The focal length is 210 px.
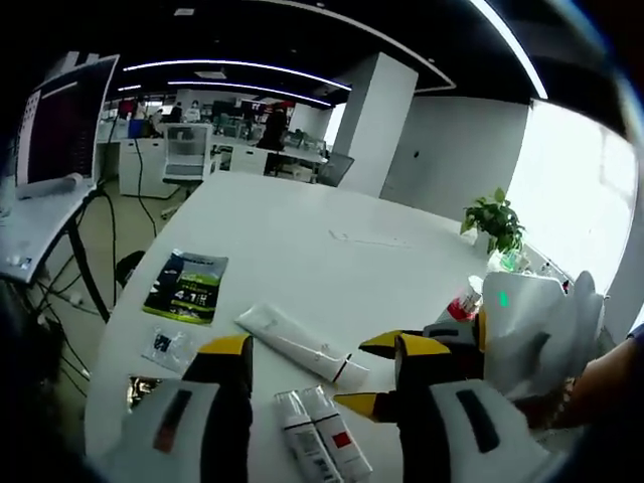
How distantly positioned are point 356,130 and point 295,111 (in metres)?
3.050

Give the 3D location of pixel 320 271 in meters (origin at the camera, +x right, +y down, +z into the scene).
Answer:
(-0.011, 0.060, 0.433)

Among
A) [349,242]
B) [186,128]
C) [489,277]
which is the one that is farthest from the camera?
[186,128]

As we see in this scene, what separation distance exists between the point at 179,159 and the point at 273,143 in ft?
3.750

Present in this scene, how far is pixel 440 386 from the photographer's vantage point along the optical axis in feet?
0.190

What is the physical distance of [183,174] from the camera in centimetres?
147.9

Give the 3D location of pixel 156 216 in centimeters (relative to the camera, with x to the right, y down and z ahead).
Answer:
(-174.0, -25.8, 166.3)

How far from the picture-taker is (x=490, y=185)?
6.738 ft

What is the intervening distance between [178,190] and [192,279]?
2.696 metres

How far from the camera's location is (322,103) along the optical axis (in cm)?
475.2

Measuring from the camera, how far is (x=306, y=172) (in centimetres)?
319.3

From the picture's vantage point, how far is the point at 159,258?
1.010ft

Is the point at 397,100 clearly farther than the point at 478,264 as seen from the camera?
Yes

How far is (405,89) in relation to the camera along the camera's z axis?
2.442m

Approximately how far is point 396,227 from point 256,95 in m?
5.457

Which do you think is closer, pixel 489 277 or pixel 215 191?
pixel 489 277

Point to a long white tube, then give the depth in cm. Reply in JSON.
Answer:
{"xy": [299, 344], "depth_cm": 24.1}

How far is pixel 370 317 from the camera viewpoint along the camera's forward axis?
0.350 m
